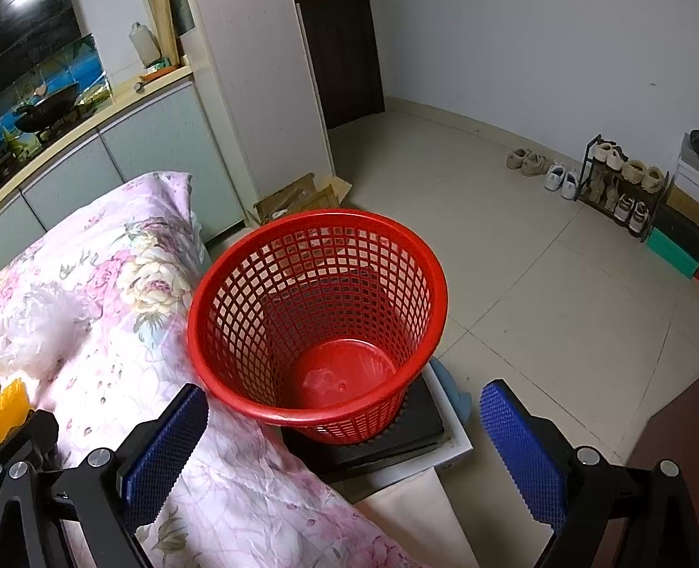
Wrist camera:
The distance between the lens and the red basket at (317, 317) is 16 in.
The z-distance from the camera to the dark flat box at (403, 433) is 13 in.
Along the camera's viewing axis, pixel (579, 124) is 49 in out.
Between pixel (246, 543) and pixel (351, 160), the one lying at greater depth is pixel (351, 160).
